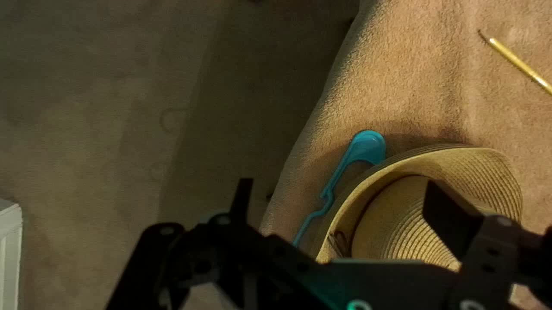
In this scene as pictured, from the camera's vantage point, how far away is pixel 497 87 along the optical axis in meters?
0.397

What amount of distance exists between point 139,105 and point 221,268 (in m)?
1.151

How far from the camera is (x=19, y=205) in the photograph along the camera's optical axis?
4.176 ft

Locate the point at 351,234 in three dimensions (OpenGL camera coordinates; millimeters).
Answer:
(92, -98, -398)

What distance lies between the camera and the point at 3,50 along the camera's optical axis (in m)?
1.112

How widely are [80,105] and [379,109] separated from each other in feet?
3.720

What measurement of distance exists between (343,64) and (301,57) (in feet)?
2.307

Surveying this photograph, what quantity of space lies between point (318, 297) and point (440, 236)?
9.6cm

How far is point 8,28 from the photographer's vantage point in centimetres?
109.0

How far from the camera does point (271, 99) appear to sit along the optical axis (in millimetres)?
1108

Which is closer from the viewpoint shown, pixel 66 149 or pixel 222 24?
pixel 222 24

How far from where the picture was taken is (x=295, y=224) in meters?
0.449

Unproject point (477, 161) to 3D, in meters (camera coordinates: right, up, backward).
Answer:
(0.248, -0.006, -0.396)

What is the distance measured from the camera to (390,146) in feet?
1.377

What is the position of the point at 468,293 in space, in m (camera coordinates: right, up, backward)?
(0.043, -0.032, -0.073)

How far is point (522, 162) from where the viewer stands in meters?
0.420

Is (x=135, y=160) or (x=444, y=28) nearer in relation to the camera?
(x=444, y=28)

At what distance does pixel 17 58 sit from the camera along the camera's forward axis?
1117mm

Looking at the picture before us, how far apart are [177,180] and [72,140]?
1.357ft

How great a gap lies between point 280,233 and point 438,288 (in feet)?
1.245

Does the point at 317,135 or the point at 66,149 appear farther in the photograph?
the point at 66,149

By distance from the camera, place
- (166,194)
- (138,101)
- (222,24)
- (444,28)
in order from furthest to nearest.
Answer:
(166,194) → (138,101) → (222,24) → (444,28)

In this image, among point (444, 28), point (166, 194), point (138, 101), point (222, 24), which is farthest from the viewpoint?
point (166, 194)
